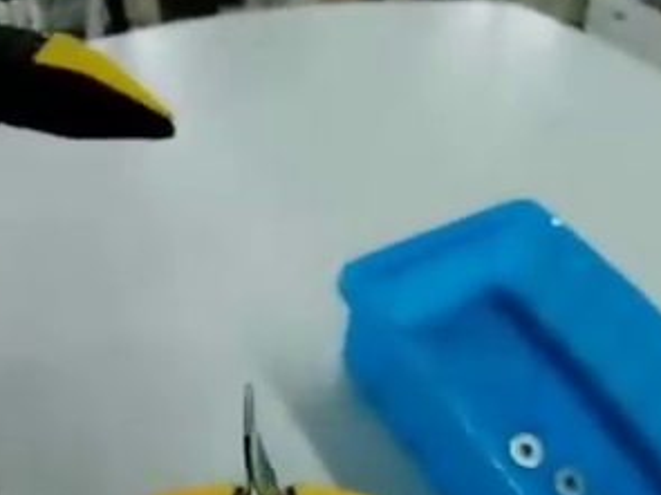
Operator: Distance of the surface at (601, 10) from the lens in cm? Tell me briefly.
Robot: Its depth is about 197.8 centimetres.
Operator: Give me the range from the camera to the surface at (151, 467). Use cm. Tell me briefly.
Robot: It's about 16.1 centimetres away.
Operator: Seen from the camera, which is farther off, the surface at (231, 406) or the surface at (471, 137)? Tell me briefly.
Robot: Probably the surface at (471, 137).
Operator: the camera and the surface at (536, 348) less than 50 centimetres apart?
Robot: Yes.
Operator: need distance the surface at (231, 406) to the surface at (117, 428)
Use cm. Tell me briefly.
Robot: I get 4.9 centimetres.
